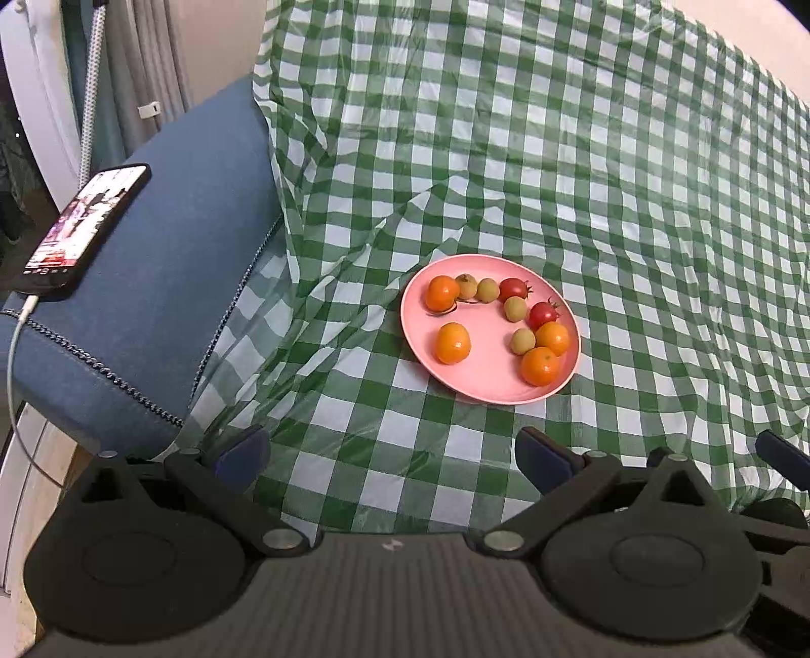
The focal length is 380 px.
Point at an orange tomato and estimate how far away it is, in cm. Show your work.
Position in the image: (454, 345)
Edge pixels: (453, 322), (453, 364)
Apparent size = 364 − 322 = 42 px
Actual size ≈ 4.0 cm
Depth = focal length × actual size ÷ apparent size = 380 × 4.0 ÷ 42 = 36.2 cm
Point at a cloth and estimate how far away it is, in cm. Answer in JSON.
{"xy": [606, 147], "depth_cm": 52.0}
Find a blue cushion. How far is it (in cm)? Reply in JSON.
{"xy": [153, 298], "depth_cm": 23.8}
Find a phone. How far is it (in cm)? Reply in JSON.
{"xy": [91, 227], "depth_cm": 21.3}
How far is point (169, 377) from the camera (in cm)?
25.0
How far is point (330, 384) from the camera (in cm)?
34.4
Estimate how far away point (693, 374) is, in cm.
36.7
